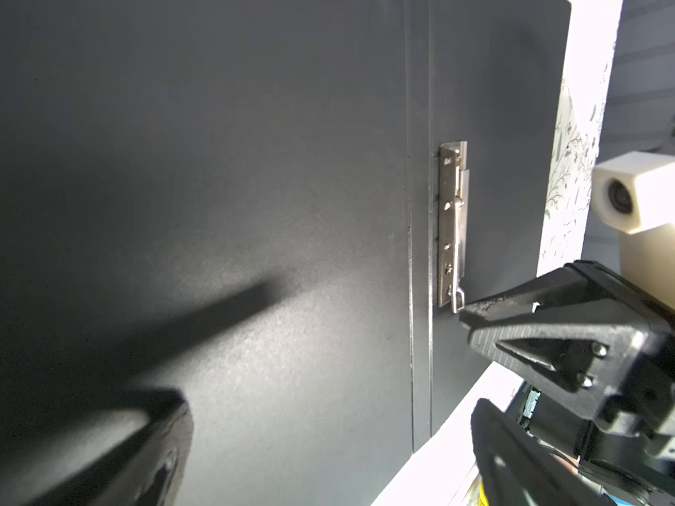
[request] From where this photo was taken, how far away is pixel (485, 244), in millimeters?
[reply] About 224 mm.
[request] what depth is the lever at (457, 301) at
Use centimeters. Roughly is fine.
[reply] About 20 cm.
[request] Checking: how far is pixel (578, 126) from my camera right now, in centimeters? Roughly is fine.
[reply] About 36 cm.
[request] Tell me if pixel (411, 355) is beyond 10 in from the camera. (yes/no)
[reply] No.
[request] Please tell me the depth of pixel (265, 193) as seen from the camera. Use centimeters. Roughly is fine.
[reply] About 10 cm.
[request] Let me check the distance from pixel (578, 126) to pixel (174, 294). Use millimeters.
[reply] About 473 mm.
